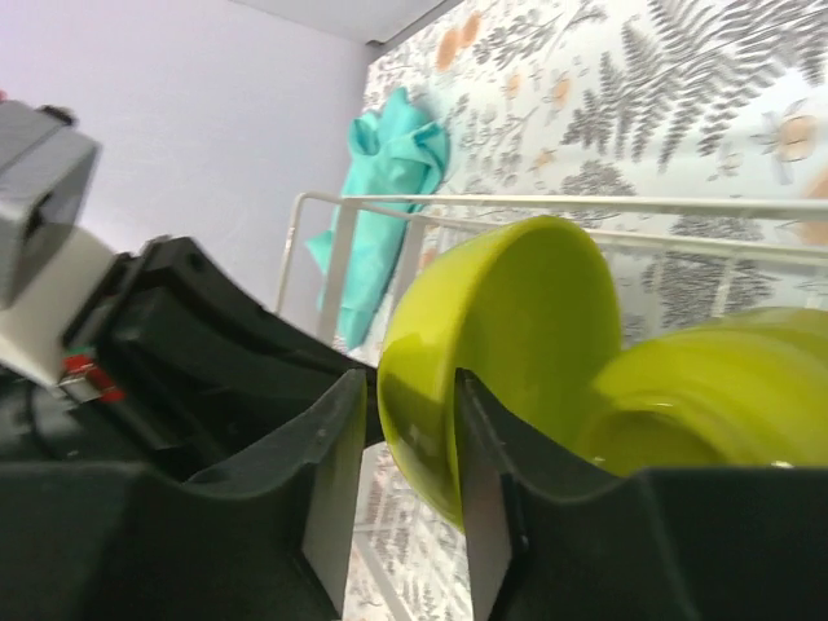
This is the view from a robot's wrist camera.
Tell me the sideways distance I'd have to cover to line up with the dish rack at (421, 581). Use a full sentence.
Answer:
Centering the tool tip on the dish rack at (421, 581) calls for a sideways translation of 0.7 centimetres right.
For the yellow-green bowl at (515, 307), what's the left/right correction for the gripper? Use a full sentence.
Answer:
Taken left-right from the claw, the yellow-green bowl at (515, 307) is located 4.0 centimetres right.
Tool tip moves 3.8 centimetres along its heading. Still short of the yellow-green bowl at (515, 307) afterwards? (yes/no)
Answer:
yes
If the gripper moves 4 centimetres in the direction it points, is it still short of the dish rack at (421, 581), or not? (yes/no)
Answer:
no
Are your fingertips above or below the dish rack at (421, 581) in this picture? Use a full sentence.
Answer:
In the picture, the fingertips are above the dish rack at (421, 581).
